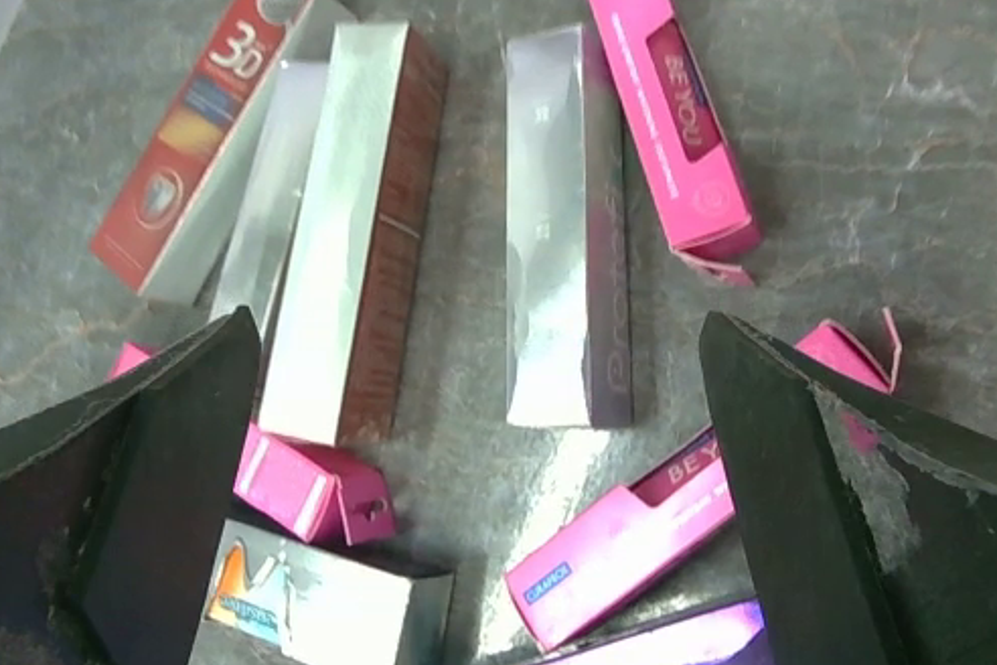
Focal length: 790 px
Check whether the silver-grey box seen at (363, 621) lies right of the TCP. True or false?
false
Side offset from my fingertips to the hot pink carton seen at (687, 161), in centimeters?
right by 8.2 centimeters
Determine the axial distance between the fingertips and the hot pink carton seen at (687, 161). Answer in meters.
~0.142 meters
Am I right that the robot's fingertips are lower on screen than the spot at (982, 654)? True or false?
false
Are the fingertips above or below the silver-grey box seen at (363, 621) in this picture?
above
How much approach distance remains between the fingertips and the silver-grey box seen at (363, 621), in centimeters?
~0.5 centimeters
